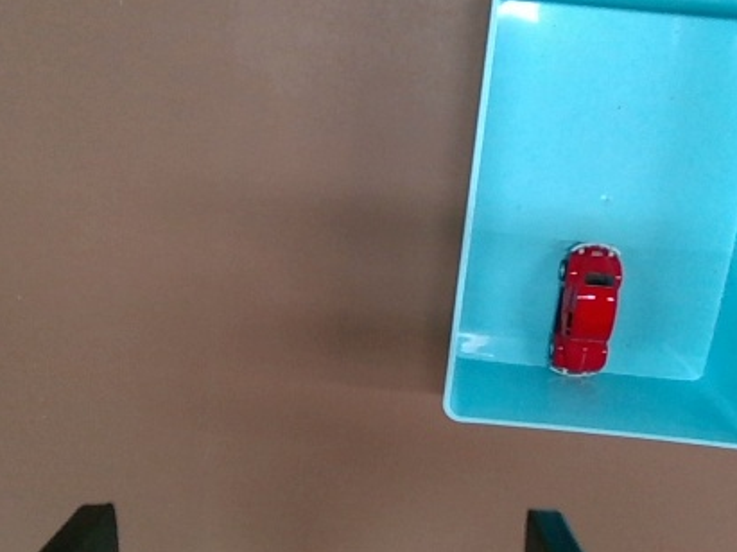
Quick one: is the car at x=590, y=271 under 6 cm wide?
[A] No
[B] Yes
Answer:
B
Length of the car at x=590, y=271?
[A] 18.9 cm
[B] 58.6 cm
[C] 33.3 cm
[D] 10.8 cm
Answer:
D
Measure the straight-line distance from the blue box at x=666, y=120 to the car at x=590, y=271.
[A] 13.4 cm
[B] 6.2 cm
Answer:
A
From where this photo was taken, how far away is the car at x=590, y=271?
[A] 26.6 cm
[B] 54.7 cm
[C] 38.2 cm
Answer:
B
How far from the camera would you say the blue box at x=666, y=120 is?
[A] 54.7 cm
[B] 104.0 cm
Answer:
A
